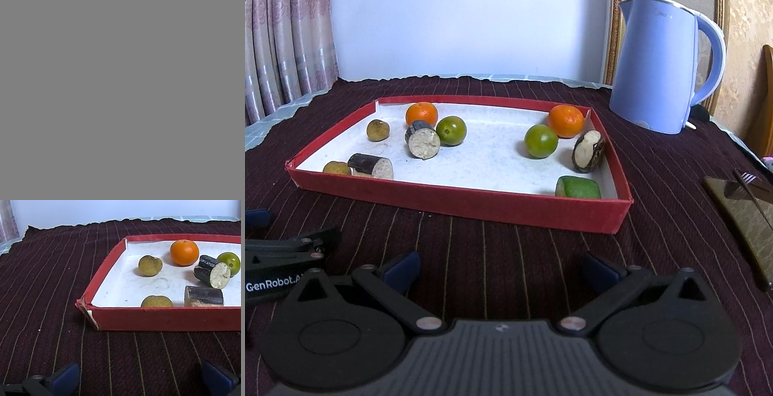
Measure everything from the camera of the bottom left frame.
Who's farther from the camera here, the spot at (209, 276) or the red tray at (223, 320)?
A. the spot at (209, 276) B. the red tray at (223, 320)
A
whether the spot at (164, 299) is farther from the viewer than the spot at (74, 270)
A. No B. Yes
A
What's the distance to the spot at (183, 320) from the camera position?
A. 0.09 metres B. 0.17 metres
B
